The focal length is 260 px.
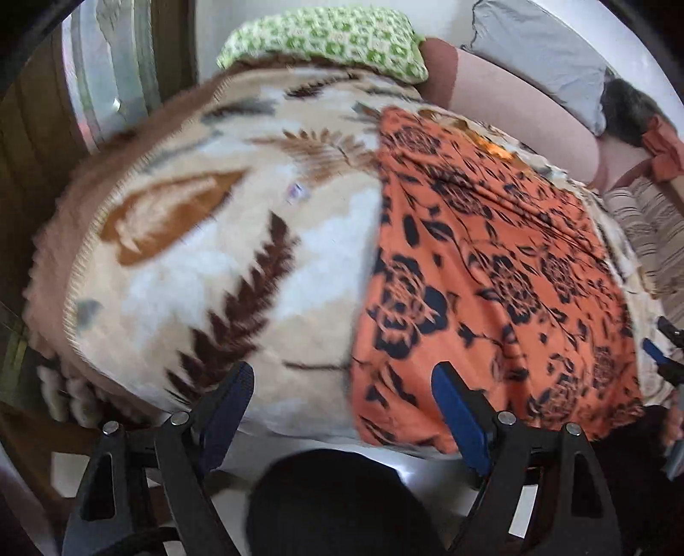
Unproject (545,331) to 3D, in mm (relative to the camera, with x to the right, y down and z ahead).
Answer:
(195, 36, 192)

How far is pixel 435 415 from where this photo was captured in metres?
0.155

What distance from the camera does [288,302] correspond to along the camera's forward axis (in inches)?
7.02

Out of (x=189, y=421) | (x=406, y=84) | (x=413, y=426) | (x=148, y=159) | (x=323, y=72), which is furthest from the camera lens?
(x=406, y=84)

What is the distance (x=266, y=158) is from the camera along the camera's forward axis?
0.828ft

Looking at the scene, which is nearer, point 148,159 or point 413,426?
point 413,426

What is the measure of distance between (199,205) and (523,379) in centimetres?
31.2

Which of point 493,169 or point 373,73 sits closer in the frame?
point 493,169

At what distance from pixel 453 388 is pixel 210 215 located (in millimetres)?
217

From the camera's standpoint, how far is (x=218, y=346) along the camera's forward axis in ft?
0.535

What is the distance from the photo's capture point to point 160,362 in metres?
0.155

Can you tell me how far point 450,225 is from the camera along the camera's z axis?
0.661 ft

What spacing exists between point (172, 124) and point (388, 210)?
15.14 inches

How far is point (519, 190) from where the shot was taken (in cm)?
30.9

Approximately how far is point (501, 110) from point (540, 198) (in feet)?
1.397

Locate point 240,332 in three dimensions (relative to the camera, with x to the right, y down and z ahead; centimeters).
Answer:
(-6.8, 2.6, 16.8)

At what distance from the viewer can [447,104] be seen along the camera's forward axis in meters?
0.539
